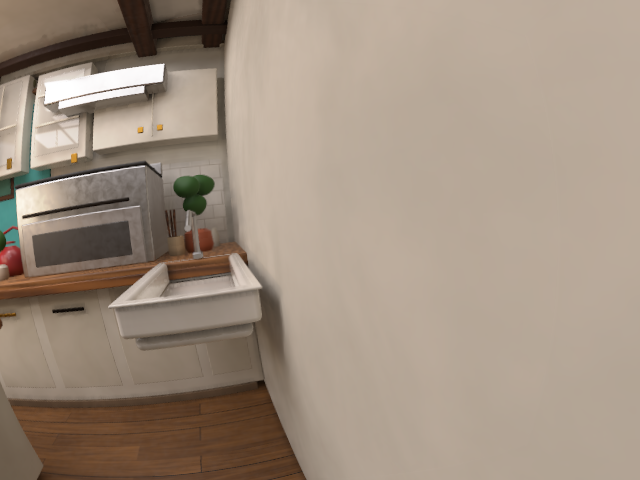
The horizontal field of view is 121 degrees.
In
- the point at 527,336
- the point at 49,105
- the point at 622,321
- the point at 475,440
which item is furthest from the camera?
the point at 49,105

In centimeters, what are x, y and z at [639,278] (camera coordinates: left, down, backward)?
(-15.3, 1.8, -8.6)

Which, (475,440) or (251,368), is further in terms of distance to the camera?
(251,368)

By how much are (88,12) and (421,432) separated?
307.9 centimetres

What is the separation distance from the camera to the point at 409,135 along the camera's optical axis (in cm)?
25.1

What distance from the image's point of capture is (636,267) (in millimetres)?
88

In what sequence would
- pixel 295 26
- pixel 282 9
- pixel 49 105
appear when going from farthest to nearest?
1. pixel 49 105
2. pixel 282 9
3. pixel 295 26

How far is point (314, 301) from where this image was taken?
0.582 meters

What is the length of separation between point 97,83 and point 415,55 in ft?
8.995

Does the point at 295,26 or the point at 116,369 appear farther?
the point at 116,369

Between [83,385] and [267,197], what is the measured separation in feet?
6.352

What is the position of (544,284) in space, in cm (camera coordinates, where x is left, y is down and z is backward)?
(-13.3, 2.6, -14.4)

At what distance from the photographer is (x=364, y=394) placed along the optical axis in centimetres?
40.6

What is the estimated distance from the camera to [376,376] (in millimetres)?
365

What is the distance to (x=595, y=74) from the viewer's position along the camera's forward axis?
9.0 cm

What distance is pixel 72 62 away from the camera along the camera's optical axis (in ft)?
6.189

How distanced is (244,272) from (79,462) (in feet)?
4.902

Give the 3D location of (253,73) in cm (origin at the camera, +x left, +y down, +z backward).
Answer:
(24.1, -60.4, -96.9)

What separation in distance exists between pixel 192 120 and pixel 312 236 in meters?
2.295

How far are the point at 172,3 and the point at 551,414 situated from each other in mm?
2929

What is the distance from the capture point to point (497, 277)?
18.0 centimetres

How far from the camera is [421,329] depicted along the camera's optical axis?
0.268m
